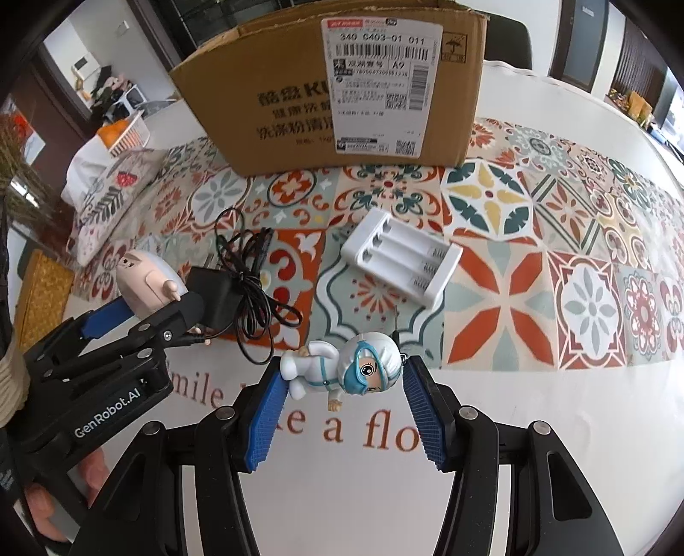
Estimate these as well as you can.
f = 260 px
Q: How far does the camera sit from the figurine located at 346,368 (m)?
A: 0.100 m
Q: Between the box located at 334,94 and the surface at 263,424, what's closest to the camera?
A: the surface at 263,424
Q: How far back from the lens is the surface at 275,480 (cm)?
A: 14.6 cm
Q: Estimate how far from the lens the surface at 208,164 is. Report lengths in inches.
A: 11.2 in
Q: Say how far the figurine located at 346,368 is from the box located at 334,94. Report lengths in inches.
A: 7.2 in
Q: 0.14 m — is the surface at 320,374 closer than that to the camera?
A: yes
